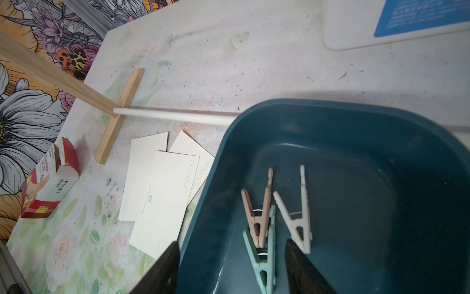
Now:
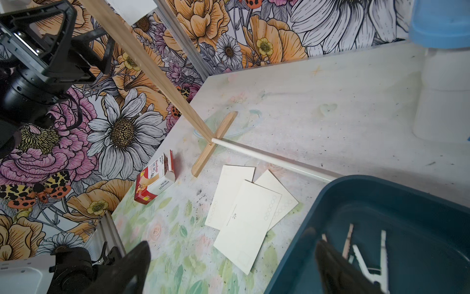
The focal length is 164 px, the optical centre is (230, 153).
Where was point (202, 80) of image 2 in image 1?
[101, 38]
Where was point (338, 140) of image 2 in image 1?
[253, 74]
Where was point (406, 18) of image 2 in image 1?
out of view
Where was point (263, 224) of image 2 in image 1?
[182, 198]
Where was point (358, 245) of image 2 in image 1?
[280, 191]
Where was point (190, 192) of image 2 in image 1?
[99, 185]
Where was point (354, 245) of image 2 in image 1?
[274, 193]
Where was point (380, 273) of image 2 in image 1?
[301, 215]
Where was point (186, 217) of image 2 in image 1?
[97, 217]
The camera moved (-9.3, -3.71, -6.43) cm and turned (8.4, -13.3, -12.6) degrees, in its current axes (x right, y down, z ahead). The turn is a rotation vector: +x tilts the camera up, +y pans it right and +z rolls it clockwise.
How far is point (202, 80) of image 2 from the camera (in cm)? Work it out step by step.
Same point in image 1: (101, 38)
Lens distortion: small, but non-square pixels can throw off triangulation
Depth by eye ≈ 82.6 cm
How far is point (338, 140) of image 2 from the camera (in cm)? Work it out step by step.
Same point in image 1: (253, 74)
Lens distortion: small, but non-square pixels can throw off triangulation
Depth by eye ≈ 31.7 cm
